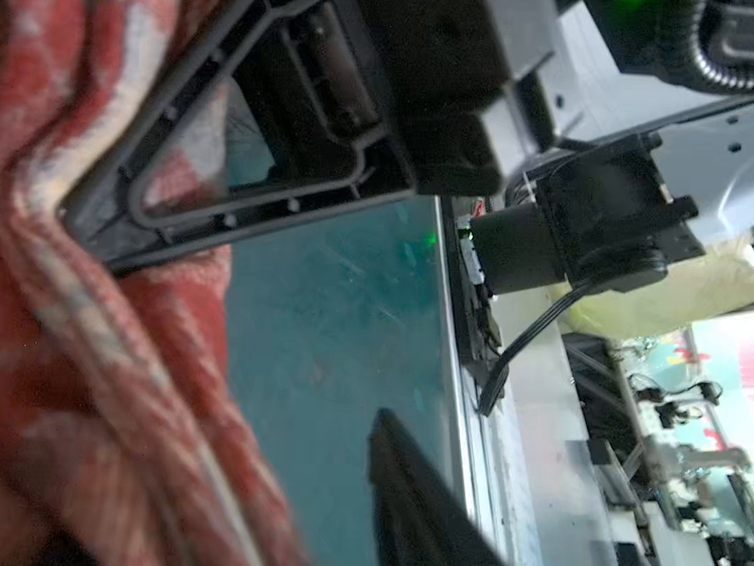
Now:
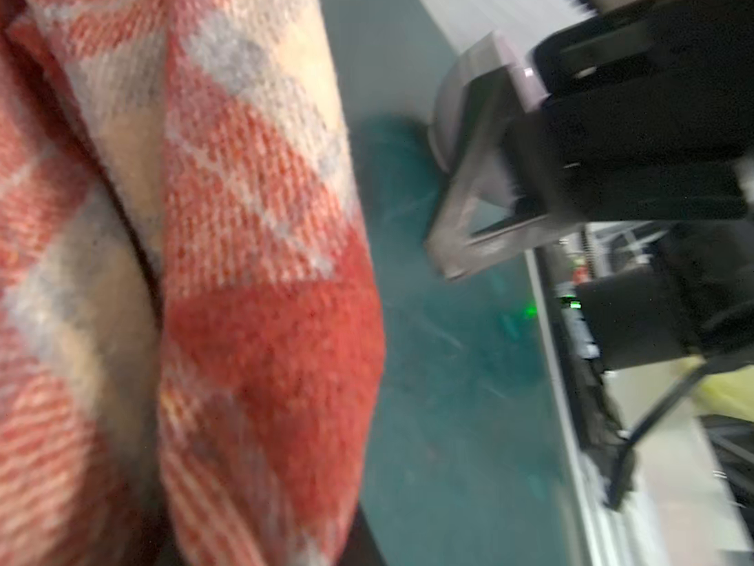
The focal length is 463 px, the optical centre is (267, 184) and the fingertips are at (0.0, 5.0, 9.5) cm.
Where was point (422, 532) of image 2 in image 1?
[304, 442]
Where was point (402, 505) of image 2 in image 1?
[283, 418]
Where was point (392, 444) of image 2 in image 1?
[280, 363]
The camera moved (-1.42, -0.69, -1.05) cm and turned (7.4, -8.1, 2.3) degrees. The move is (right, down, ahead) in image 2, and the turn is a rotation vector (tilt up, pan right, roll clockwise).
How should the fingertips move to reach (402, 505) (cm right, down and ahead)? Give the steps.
Match in image 1: (283, 418)
Lens distortion: small
Corrected for the turn = (283, 418) rotated by (-7.4, 8.1, -2.3) degrees = (365, 502)
Disparity in x = 365 - 402 = -37 px
Pixels from centre = 365 - 267 = 98 px
Depth = (focal length * move right - pixels from centre * move ahead) / disparity = (463 * (-1.42) - 98 * (-1.05)) / (-37) = (-657.46 - (-102.9)) / (-37) = -554.56 / (-37) = 15.0 cm
Right of the camera ≈ 4.4 cm
Down from the camera ≈ 9.8 cm
Offset = (right, down, depth) - fingertips = (4.4, 9.8, 15.0) - (0.0, 5.0, 9.5) = (4.4, 4.8, 5.5) cm
Between the fingers? no
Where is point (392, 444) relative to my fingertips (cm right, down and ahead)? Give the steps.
Match in image 1: (280, 363)
Lens distortion: small
Corrected for the turn = (280, 363) rotated by (-7.4, 8.1, -2.3) degrees = (358, 437)
Disparity in x = 358 - 392 = -34 px
Pixels from centre = 358 - 267 = 91 px
Depth = (focal length * move right - pixels from centre * move ahead) / disparity = (463 * (-1.42) - 91 * (-1.05)) / (-34) = (-657.46 - (-95.55)) / (-34) = -561.91 / (-34) = 16.5 cm
Right of the camera ≈ 4.4 cm
Down from the camera ≈ 8.7 cm
Offset = (right, down, depth) - fingertips = (4.4, 8.7, 16.5) - (0.0, 5.0, 9.5) = (4.4, 3.7, 7.0) cm
Between the fingers? no
